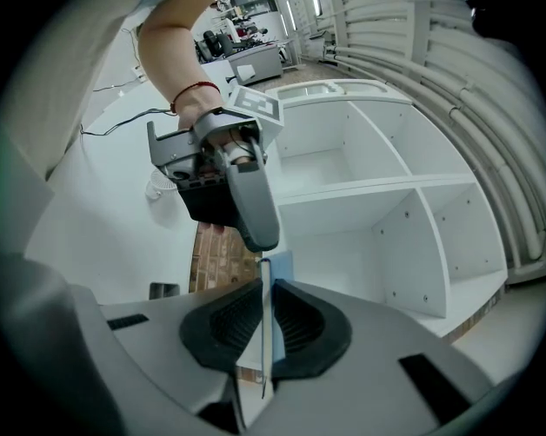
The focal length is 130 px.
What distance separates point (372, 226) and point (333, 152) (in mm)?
393

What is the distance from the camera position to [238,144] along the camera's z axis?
113mm

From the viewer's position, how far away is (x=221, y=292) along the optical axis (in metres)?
0.081

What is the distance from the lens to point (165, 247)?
0.436 meters

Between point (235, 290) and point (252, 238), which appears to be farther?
point (252, 238)

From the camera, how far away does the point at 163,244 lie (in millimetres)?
427

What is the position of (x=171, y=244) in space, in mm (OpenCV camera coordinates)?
(-424, 112, 463)

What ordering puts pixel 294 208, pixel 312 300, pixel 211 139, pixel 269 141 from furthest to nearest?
1. pixel 294 208
2. pixel 269 141
3. pixel 211 139
4. pixel 312 300

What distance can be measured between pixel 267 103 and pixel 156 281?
61.3 centimetres

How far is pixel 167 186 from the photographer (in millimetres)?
378

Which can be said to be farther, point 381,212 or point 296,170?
point 296,170

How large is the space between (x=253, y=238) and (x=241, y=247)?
1.552 ft

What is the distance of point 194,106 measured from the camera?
105 mm

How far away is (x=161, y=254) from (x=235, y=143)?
54.3cm

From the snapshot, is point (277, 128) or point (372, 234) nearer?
point (277, 128)

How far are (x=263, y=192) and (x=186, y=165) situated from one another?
79 mm

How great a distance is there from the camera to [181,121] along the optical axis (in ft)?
0.355

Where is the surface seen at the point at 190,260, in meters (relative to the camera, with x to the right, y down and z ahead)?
(-0.375, 0.198, 0.527)

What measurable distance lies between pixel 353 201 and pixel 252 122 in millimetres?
228

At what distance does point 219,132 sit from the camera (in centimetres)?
10.3

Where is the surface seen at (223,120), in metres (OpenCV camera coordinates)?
(-0.044, -0.086, 0.095)

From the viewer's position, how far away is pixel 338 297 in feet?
0.230

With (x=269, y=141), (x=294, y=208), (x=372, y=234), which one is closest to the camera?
(x=269, y=141)
